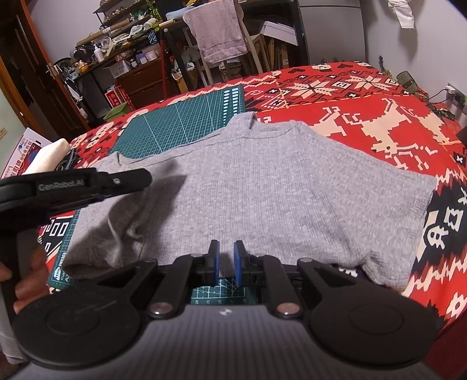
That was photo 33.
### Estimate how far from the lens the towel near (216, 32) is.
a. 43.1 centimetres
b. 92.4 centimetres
b.

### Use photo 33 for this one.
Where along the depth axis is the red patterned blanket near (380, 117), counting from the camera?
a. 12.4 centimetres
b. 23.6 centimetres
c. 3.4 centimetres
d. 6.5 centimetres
b.

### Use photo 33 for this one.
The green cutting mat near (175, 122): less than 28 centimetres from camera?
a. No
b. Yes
a.

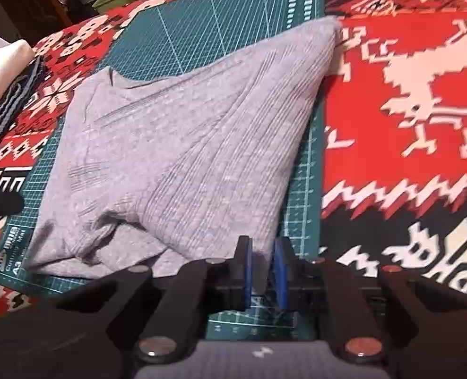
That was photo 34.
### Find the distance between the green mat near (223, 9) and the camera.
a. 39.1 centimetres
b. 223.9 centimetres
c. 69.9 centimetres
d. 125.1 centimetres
a.

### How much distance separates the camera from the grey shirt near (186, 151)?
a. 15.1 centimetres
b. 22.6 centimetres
b.

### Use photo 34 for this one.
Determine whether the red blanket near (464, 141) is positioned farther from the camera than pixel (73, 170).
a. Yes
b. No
b.

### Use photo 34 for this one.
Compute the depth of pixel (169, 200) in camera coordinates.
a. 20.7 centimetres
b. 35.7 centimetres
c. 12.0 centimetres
a.

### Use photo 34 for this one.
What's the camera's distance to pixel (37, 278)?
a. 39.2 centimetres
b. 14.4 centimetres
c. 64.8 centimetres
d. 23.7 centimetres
d.

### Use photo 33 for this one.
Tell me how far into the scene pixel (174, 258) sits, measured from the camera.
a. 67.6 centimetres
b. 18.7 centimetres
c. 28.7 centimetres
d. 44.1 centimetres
b.

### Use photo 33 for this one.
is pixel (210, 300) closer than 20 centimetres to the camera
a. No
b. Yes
b.

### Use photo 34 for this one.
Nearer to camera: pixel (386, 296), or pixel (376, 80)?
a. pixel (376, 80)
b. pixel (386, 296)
b.

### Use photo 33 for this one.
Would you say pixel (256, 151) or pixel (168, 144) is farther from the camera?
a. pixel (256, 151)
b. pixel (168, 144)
b.

